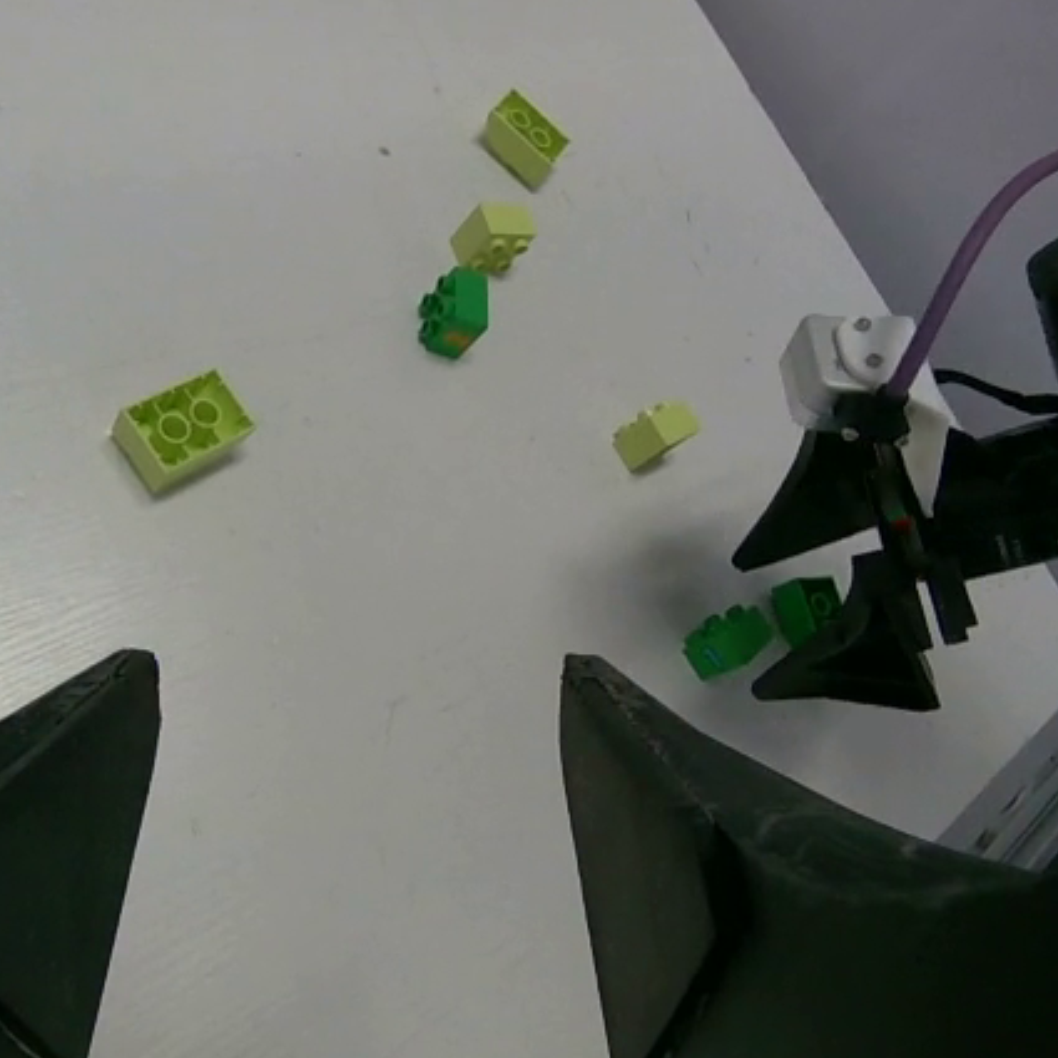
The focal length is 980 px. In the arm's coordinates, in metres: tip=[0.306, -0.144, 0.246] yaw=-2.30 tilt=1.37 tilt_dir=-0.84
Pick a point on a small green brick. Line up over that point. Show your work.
Small green brick: at (185, 429)
Going straight down, the gripper lands at: (64, 881)
Offset right in the picture ≈ 0.018 m
Offset up in the picture ≈ 0.175 m
Picture right, in the arm's axes = (cos(yaw), sin(yaw)) = (cos(-2.30), sin(-2.30)) = (-0.666, -0.746)
Picture up, in the arm's axes = (-sin(yaw), cos(yaw)) = (0.746, -0.666)
Move = offset right × picture right + offset up × picture up = 0.018 × (-0.666, -0.746) + 0.175 × (0.746, -0.666) = (0.119, -0.130) m
New position = tip + move = (0.306, -0.144) + (0.119, -0.130) = (0.425, -0.274) m
Length of the move = √(0.119² + (-0.130)²) = 0.176 m
Lined up already (within 0.02 m)? 0.176 ≥ 0.02, so no
